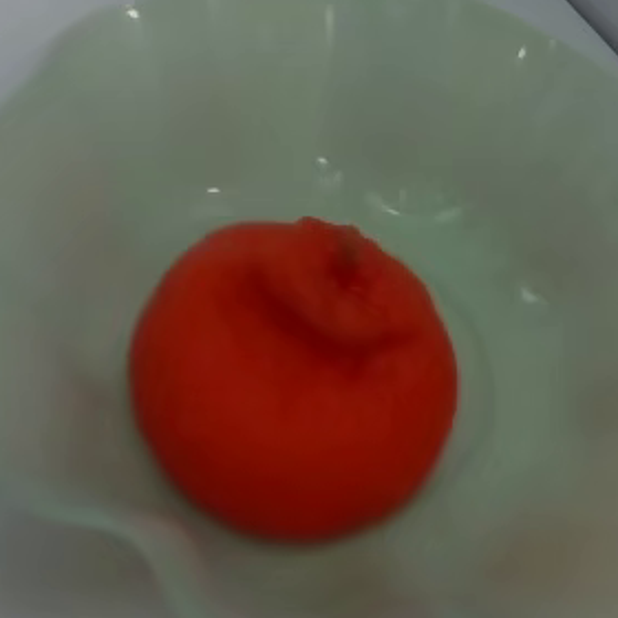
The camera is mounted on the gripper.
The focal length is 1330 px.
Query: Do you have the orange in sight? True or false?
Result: true
